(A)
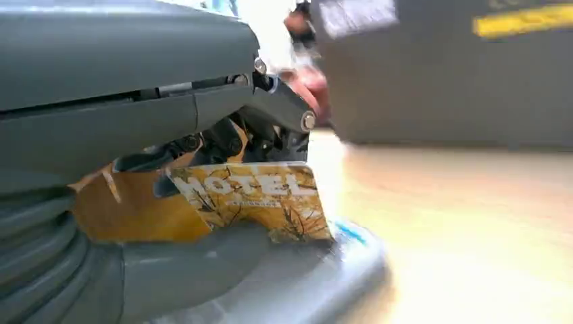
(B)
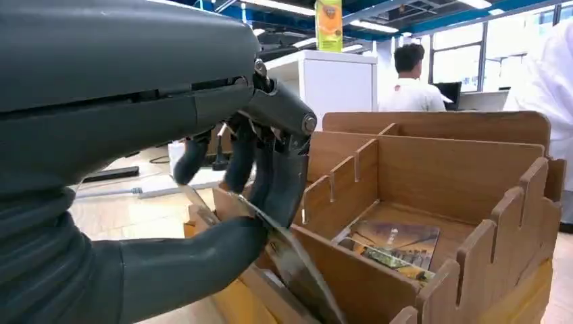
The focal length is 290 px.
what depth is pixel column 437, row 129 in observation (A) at 0.286 metres from the camera.
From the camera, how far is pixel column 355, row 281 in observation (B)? I'd estimate 0.126 metres.
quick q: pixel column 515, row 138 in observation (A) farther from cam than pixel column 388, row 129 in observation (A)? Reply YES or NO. NO.
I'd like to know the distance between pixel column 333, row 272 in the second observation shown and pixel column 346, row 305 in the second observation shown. approx 0.016 metres
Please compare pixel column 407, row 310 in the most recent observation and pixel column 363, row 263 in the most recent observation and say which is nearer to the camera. Pixel column 407, row 310 in the most recent observation, it seems.
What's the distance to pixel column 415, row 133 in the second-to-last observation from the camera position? I'd estimate 0.299 metres.
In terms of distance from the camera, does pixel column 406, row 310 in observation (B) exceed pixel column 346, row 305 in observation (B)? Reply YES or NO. NO.
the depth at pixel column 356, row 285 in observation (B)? It's 0.126 metres away.
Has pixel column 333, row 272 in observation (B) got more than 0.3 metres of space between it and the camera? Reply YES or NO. NO.
